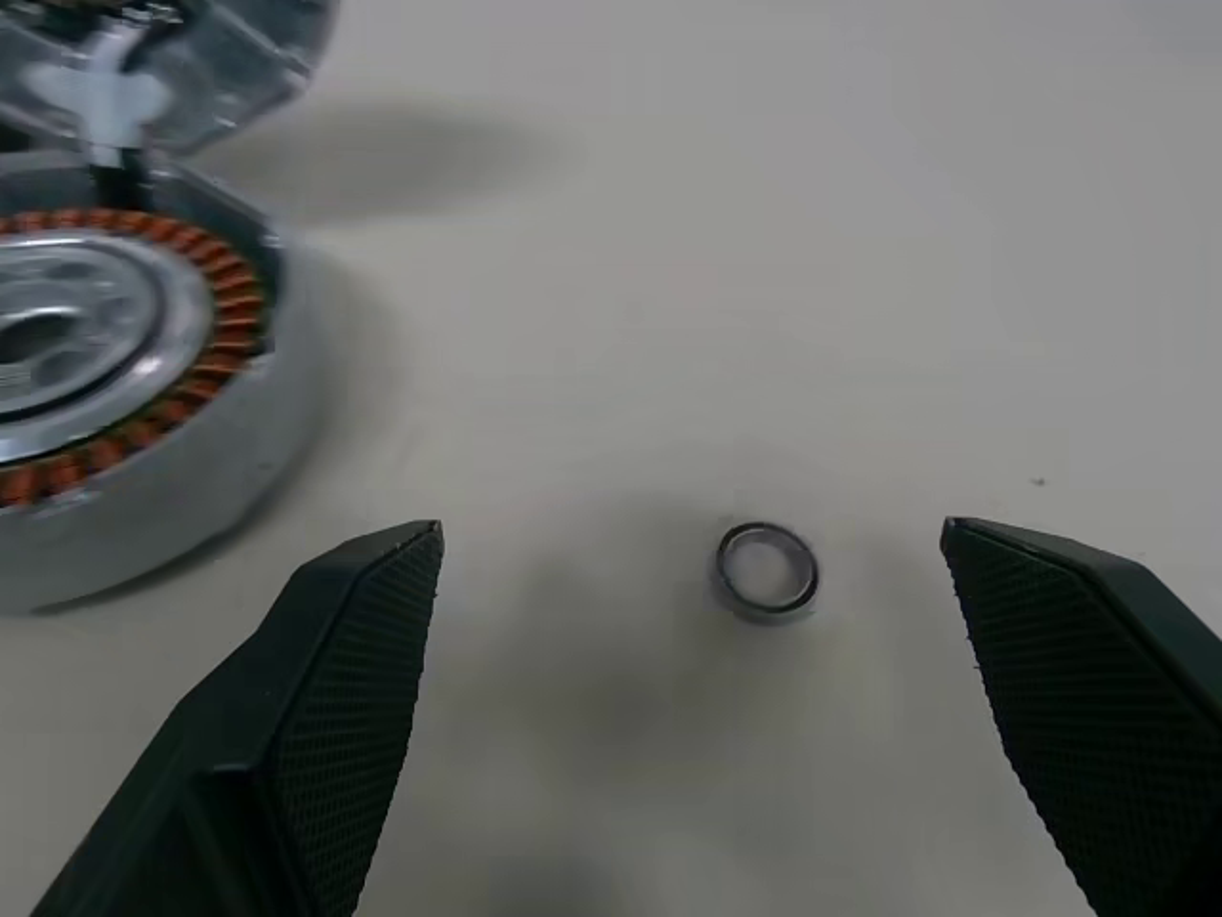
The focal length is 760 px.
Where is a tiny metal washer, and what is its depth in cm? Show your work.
Position in the image: (795, 606)
Edges: (716, 574), (818, 574)
Size in the image = 818 - 716 = 102 px
Physical size ≈ 1.9 cm
Depth = focal length · physical size / size in the image = 760 · 1.9 / 102 = 14.2 cm
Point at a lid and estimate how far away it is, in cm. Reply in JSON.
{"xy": [235, 65], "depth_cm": 15.9}
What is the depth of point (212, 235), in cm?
15.1
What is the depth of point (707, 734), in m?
0.12
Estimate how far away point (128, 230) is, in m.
0.15
